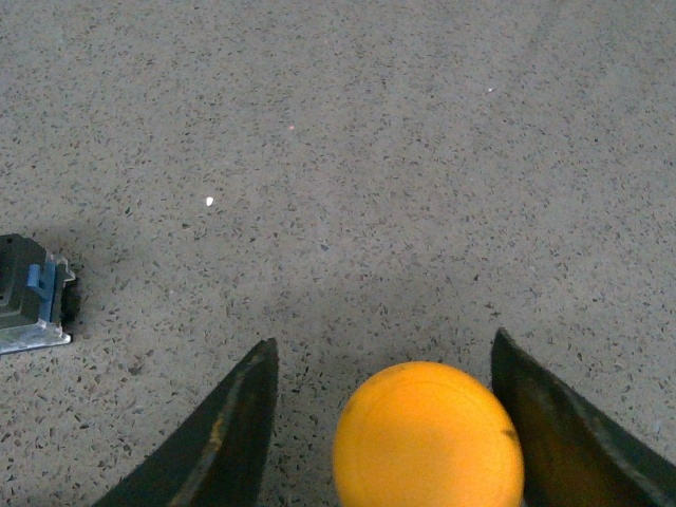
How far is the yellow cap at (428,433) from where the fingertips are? 29 mm
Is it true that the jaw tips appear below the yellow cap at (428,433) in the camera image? no
